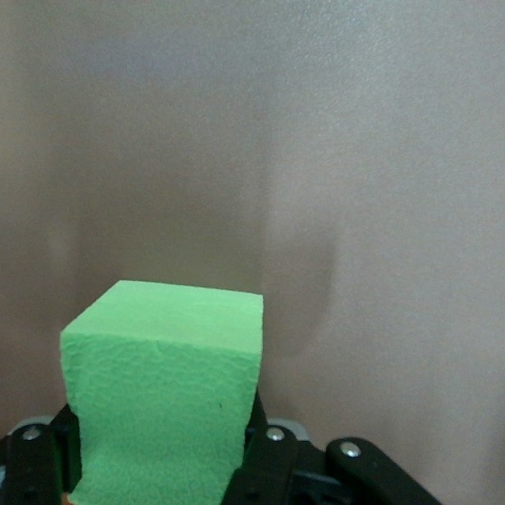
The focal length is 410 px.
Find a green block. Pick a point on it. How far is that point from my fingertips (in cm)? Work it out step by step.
Where the fingertips would meet: at (170, 411), depth ≈ 16.4 cm
Green block: at (161, 358), depth ≈ 11.5 cm
Forward = object depth − fingertip depth = 11.5 − 16.4 = -4.9 cm
Right of the fingertips ≈ 0.1 cm
Down from the fingertips ≈ -3.4 cm
Straight-line distance = √(forward² + right² + down²) = √((-4.9)² + 0.1² + (-3.4)²) = 6.0 cm
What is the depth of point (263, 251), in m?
0.166
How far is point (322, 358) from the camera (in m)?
0.172
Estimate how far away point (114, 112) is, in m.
0.163
